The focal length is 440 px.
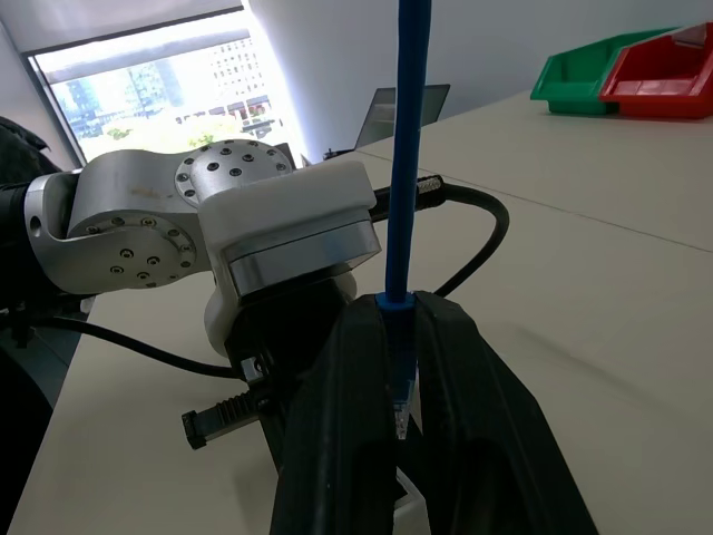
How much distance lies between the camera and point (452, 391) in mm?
65

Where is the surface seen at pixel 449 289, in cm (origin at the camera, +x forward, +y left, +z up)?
(22.5, -5.0, -1.2)

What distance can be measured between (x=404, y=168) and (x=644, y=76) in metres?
0.599

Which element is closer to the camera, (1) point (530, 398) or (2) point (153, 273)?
(1) point (530, 398)

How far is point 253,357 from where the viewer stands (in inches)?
6.22

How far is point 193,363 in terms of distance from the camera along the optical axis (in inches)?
9.09

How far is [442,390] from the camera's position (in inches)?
2.64

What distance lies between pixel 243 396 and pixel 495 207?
0.417 feet

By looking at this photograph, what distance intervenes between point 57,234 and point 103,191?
28 millimetres

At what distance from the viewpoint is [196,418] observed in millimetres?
177

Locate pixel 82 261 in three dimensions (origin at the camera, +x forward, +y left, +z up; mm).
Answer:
(187, 116, 2)

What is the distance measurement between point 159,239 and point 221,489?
112 millimetres

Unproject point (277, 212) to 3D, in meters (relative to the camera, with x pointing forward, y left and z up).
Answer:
(0.119, 0.020, 0.015)

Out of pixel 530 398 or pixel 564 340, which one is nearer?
pixel 530 398

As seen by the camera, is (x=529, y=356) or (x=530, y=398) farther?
(x=529, y=356)

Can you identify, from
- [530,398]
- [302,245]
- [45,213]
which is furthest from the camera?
[45,213]

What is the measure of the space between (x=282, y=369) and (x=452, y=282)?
0.127 meters

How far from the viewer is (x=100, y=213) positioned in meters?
0.175

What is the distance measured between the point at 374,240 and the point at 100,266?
13.2 centimetres

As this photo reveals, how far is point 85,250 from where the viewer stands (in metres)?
0.184

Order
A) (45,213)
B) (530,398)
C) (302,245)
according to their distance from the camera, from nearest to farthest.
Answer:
(530,398) → (302,245) → (45,213)

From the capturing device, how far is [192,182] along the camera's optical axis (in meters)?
0.196

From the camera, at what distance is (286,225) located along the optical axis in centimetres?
12.0
